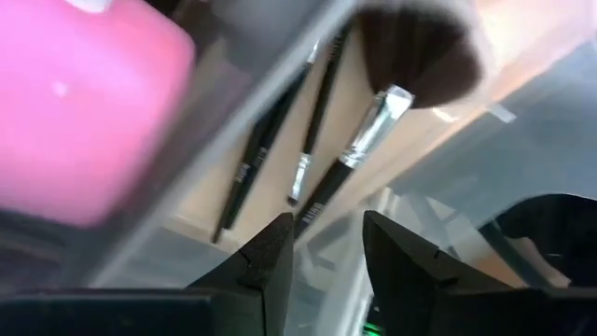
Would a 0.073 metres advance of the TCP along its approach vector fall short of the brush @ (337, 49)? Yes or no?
no
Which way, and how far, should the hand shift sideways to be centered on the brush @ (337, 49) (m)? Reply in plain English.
Approximately 0.005 metres to the right.
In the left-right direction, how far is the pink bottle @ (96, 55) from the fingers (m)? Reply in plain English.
My estimate is 0.042 metres to the left.
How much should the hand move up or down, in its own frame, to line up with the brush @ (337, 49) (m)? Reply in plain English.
Shift 0.060 metres up to line up.
